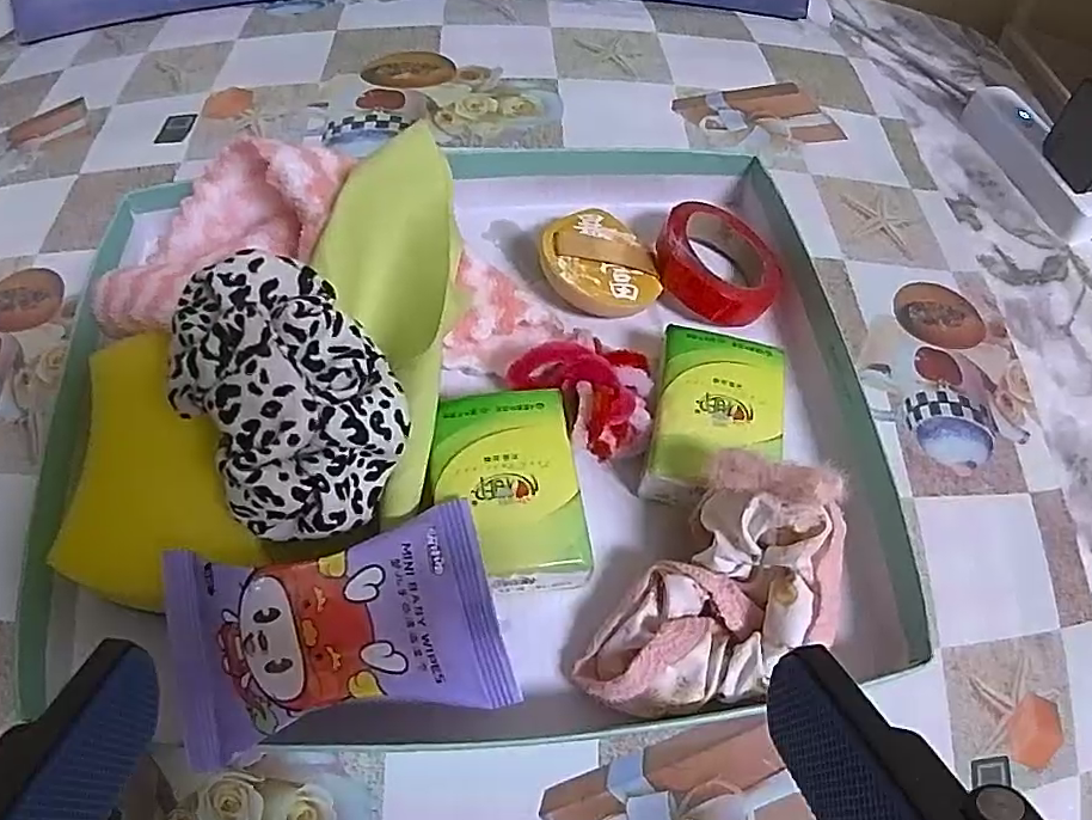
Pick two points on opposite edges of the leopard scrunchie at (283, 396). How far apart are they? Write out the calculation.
Actual size ≈ 5.4 cm
Opposite edges: (218, 434), (378, 347)
Size in pixels = √((378 - 218)² + (434 - 347)²) = 182 px
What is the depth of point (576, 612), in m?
0.231
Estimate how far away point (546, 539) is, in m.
0.219
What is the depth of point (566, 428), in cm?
24.0
